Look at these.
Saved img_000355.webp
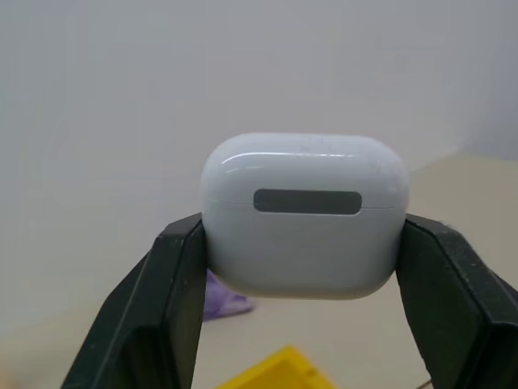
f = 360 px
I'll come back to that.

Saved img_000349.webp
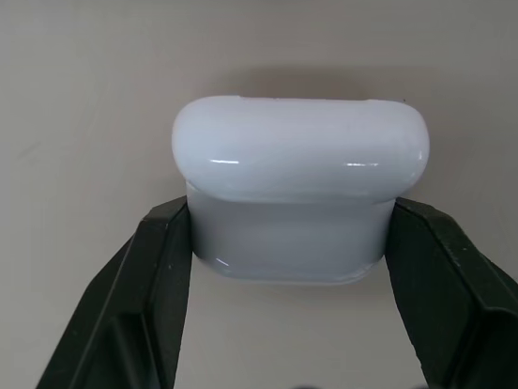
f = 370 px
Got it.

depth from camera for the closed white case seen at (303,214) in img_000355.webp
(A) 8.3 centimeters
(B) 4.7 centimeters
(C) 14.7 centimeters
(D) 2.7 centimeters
(A)

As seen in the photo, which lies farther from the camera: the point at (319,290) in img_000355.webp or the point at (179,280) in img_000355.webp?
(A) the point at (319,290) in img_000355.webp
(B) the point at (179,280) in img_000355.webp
(A)

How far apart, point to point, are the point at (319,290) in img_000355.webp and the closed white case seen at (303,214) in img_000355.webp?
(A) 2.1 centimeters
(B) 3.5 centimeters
(A)

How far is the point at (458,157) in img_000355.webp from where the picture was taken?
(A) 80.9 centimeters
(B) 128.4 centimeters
(A)

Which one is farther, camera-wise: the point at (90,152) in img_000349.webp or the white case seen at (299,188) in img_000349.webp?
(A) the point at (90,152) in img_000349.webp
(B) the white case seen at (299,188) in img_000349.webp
(A)

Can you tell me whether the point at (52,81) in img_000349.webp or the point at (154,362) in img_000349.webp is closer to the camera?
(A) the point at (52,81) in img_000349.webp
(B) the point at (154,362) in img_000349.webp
(B)

